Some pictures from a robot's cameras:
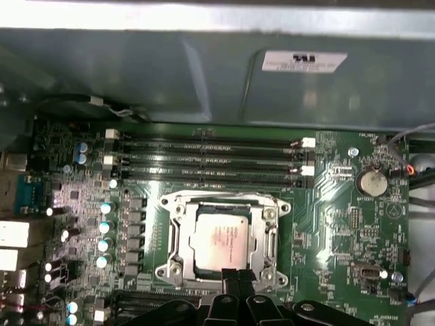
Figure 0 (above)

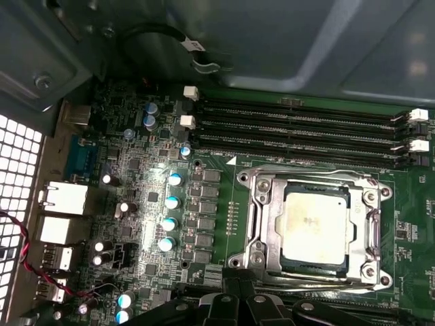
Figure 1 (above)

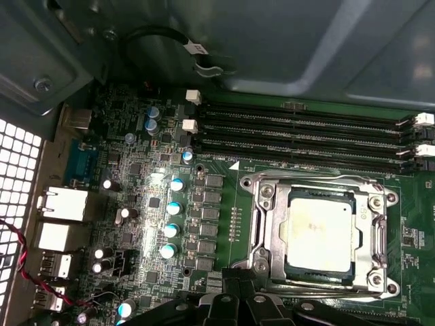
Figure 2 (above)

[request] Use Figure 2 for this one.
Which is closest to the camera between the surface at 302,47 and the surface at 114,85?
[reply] surface at 302,47
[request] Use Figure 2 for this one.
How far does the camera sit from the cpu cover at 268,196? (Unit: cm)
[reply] 17.0
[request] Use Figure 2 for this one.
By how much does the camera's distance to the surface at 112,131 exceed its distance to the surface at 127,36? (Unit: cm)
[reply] 5.0
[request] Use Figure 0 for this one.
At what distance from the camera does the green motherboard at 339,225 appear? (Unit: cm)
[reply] 20.8
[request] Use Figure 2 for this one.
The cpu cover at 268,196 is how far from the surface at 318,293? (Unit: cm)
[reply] 6.5
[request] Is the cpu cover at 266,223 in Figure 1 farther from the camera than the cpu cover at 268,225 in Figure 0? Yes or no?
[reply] No.
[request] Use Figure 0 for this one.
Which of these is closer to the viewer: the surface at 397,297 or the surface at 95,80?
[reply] surface at 95,80
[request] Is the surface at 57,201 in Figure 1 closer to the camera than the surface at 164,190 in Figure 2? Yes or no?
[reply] Yes.
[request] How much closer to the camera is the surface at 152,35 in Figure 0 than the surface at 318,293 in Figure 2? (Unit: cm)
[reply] 6.1
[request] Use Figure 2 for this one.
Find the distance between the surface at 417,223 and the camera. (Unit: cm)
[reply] 17.1
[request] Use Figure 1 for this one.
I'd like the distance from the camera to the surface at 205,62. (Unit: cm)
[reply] 17.0
